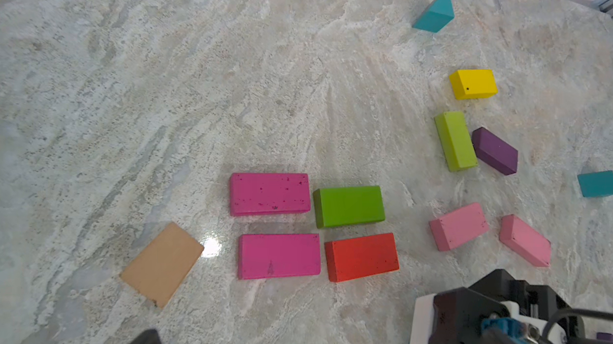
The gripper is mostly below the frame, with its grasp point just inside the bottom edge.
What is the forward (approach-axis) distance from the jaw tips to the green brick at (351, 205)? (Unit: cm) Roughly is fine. 17 cm.
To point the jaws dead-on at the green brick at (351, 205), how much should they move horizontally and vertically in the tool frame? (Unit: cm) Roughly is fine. Right: 2 cm and down: 7 cm.
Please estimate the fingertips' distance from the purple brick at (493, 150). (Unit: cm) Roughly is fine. 34 cm.
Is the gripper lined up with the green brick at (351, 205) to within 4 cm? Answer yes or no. No.
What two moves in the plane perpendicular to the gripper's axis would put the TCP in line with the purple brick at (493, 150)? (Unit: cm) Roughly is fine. Right: 19 cm and down: 8 cm.
